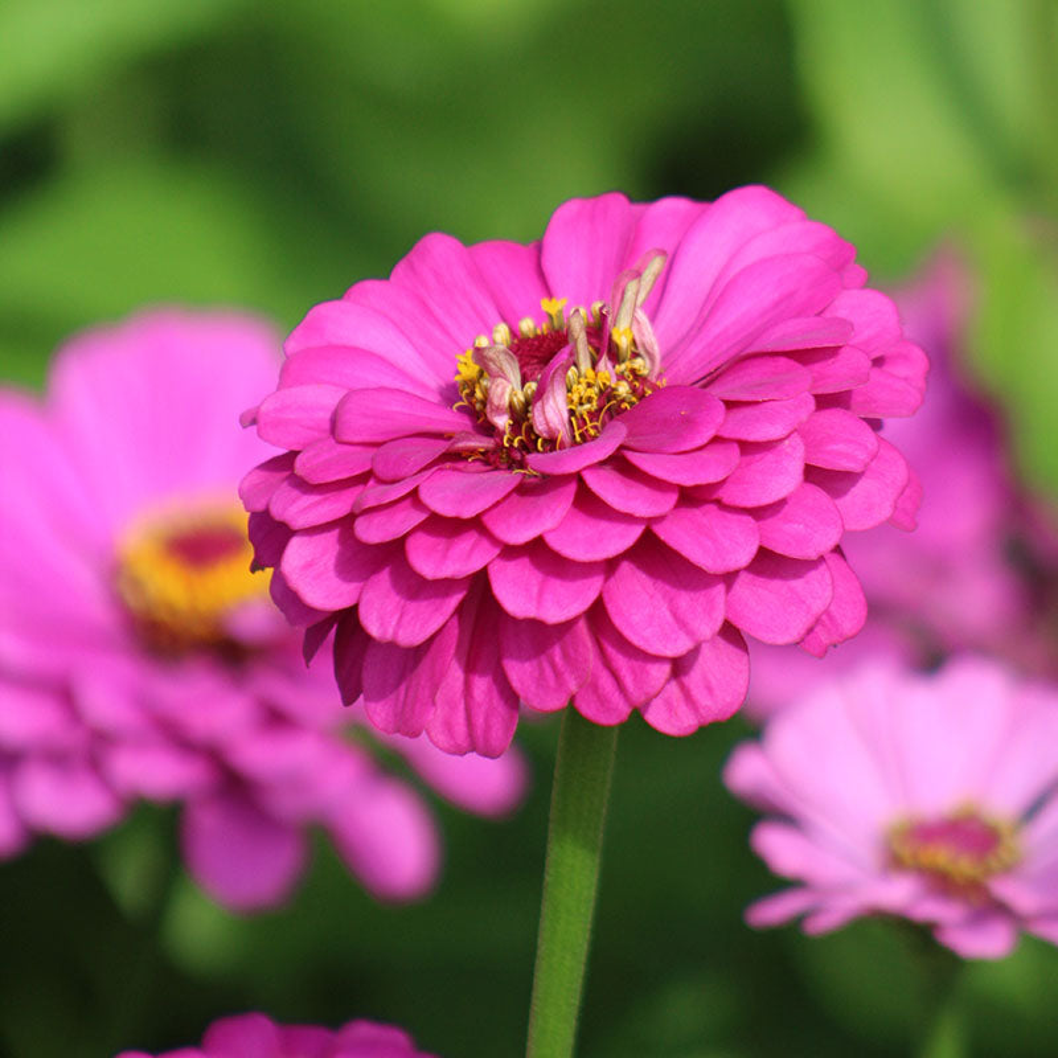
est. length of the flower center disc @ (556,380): 21 millimeters
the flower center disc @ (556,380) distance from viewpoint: 274 millimeters
